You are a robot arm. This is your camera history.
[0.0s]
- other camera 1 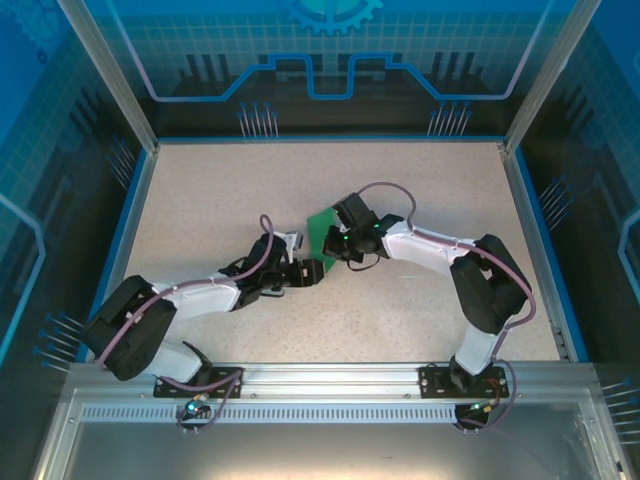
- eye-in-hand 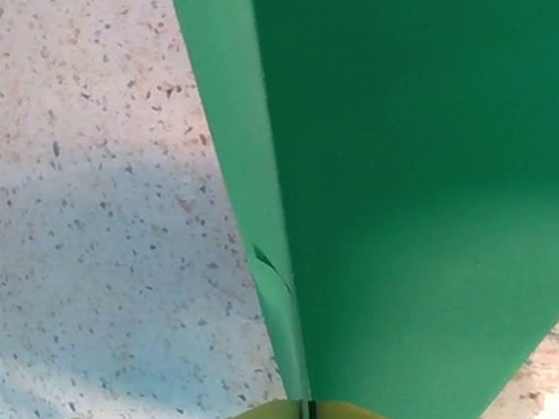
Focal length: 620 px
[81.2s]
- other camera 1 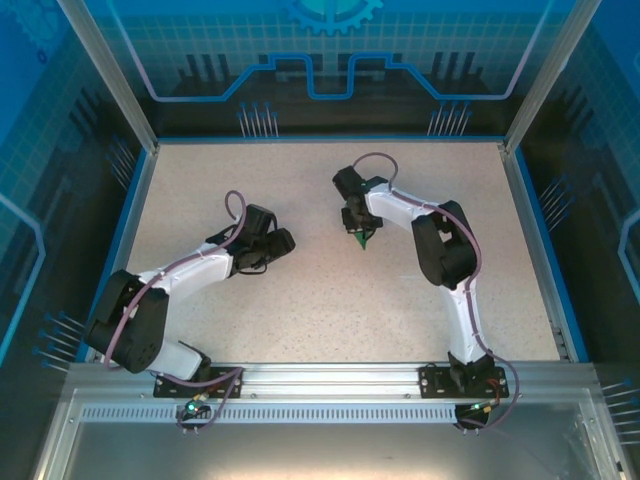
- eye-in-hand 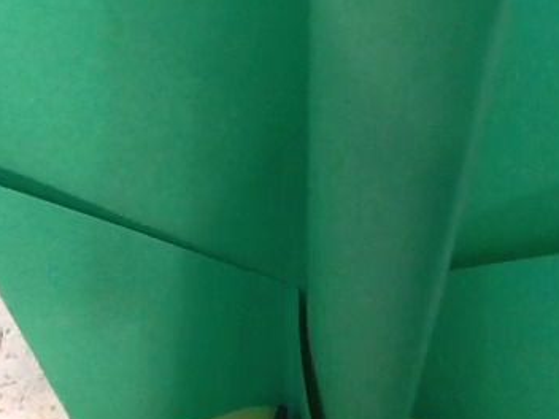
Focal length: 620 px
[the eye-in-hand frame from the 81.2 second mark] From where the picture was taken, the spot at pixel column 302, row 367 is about 9 centimetres away.
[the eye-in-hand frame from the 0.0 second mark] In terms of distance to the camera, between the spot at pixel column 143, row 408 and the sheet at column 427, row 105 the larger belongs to the spot at pixel column 143, row 408.
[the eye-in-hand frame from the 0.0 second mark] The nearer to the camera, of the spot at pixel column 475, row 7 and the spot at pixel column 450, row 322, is the spot at pixel column 475, row 7.
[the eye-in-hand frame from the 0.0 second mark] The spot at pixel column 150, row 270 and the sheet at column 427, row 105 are 12 centimetres apart.
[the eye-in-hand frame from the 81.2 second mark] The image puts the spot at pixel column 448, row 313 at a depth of 9 centimetres.
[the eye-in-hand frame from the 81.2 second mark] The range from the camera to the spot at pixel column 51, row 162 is 9 centimetres.
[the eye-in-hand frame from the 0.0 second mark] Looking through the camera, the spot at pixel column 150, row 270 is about 21 centimetres away.
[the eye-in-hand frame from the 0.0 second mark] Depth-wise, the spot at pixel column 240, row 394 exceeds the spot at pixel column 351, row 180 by 6 centimetres.
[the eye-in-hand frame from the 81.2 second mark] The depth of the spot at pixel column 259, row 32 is 8 centimetres.
